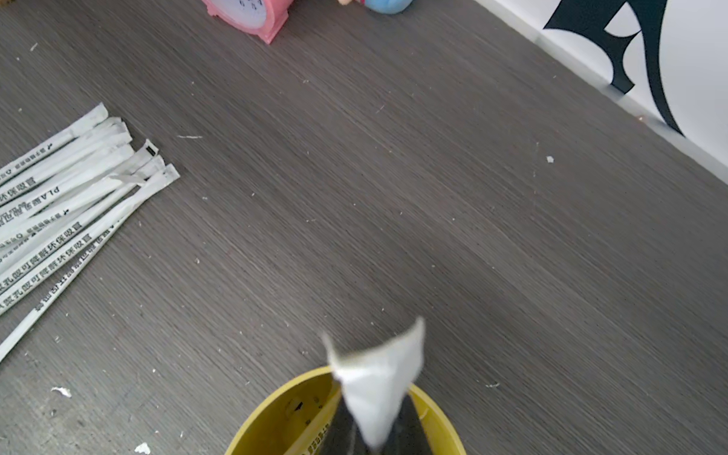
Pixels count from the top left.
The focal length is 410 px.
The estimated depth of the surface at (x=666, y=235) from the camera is 386 millimetres.
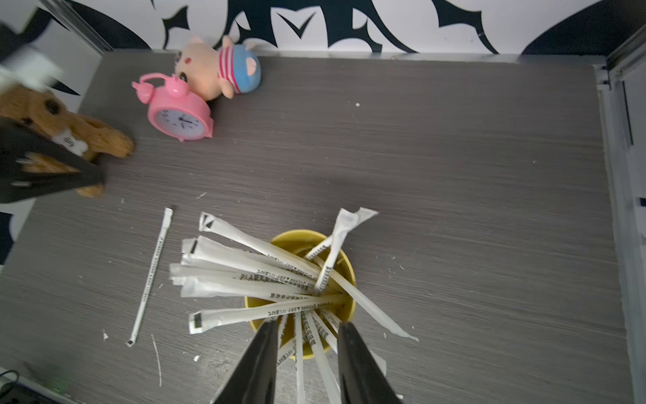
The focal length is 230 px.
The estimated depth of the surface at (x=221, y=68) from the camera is 435 millimetres.
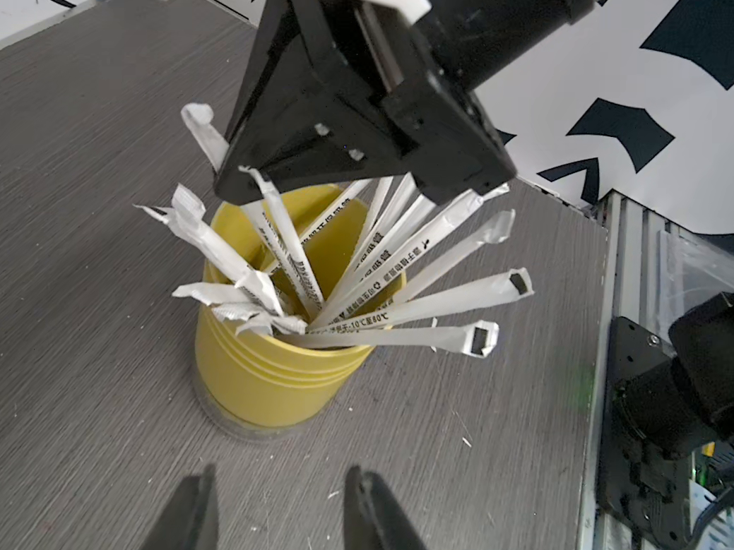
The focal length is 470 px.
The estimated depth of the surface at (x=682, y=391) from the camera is 448 millimetres.
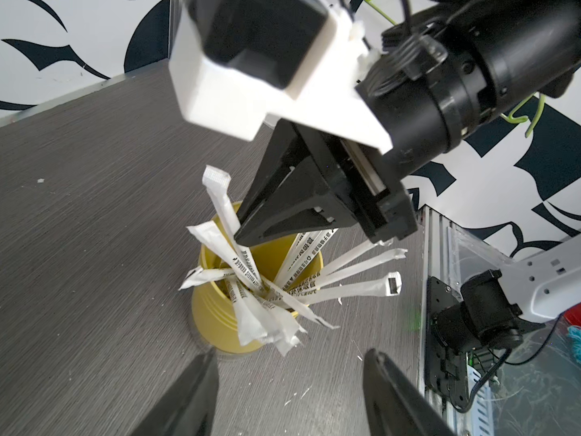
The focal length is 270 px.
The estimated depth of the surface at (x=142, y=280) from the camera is 338 millimetres.
